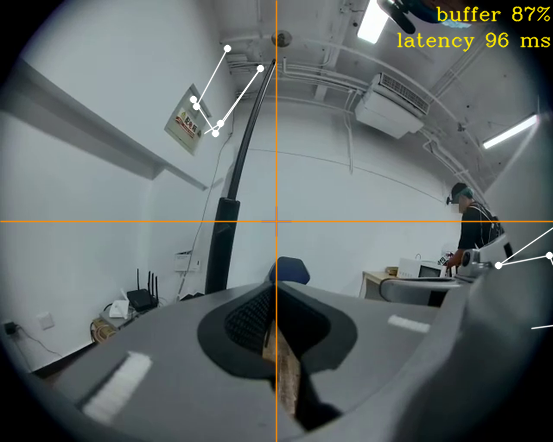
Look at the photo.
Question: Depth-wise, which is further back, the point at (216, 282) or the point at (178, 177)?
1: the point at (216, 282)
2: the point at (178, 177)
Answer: 2

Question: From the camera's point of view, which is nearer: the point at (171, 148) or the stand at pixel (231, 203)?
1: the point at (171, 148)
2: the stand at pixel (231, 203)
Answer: 2

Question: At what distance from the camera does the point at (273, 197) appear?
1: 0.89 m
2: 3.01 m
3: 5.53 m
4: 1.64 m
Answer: 4

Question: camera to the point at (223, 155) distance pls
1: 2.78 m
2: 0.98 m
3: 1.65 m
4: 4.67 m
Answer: 3

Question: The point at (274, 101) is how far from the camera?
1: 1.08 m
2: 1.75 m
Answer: 2

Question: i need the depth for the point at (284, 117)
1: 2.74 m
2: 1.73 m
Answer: 2

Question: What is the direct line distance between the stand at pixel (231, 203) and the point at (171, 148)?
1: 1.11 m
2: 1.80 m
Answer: 1

